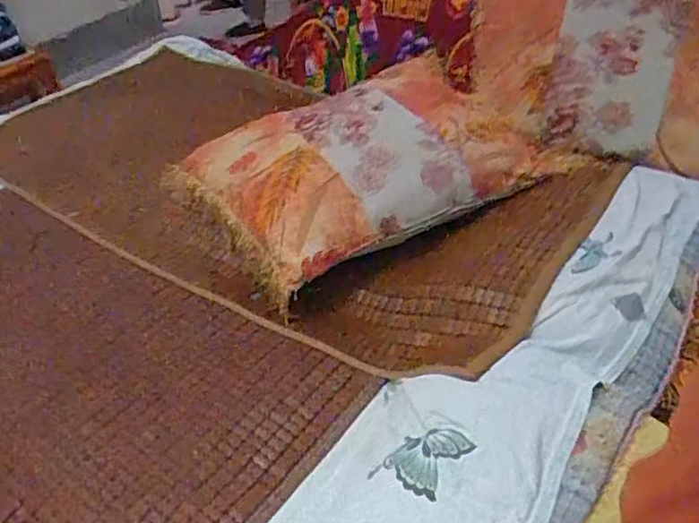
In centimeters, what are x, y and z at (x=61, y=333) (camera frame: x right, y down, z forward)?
(-54.7, 13.7, 119.8)

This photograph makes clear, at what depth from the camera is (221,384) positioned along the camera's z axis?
3.395 ft

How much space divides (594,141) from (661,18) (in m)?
0.27

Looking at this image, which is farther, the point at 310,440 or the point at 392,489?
the point at 310,440

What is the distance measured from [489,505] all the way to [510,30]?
38.65 inches

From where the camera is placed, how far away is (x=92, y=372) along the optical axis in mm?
1126

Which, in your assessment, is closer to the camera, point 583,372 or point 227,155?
point 583,372

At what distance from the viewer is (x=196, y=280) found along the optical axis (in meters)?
1.17

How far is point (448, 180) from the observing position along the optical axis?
1156 mm

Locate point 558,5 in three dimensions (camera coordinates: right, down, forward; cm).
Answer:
(43.5, -53.1, 131.1)

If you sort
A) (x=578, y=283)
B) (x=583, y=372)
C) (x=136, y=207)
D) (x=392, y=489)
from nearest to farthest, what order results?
1. (x=392, y=489)
2. (x=583, y=372)
3. (x=578, y=283)
4. (x=136, y=207)

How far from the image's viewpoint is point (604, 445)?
0.77m

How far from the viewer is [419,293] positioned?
1.07m

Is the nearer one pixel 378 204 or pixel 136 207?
pixel 378 204

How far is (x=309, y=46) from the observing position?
5.569ft

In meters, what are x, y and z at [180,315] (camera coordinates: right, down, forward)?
(-0.302, 0.097, 1.129)

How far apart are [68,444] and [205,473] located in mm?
244

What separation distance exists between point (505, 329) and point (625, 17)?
704 mm

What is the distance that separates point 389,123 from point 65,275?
757mm

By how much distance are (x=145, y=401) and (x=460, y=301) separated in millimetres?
528

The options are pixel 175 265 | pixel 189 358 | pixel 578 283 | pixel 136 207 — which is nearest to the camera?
pixel 578 283

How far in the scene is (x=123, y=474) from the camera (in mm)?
916

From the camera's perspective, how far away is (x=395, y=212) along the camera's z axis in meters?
1.11
